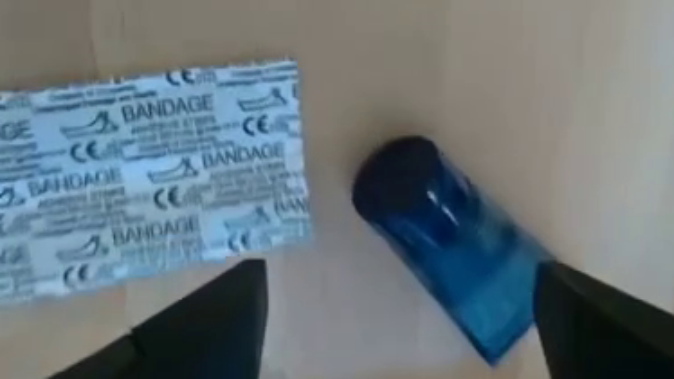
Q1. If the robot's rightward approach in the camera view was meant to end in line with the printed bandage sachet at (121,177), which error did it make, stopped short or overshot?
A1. overshot

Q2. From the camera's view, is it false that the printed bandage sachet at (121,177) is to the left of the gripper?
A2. no

